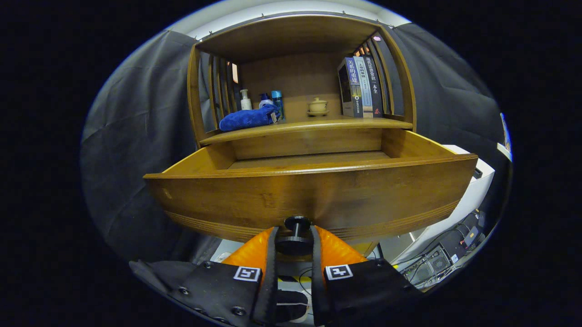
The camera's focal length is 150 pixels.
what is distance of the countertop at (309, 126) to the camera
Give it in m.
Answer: 0.291 metres
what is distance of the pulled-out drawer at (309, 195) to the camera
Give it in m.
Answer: 0.140 metres
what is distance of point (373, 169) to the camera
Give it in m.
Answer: 0.121 metres
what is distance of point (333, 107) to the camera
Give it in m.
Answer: 0.583 metres
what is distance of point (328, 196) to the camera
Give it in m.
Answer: 0.139 metres
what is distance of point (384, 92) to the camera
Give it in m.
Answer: 0.342 metres
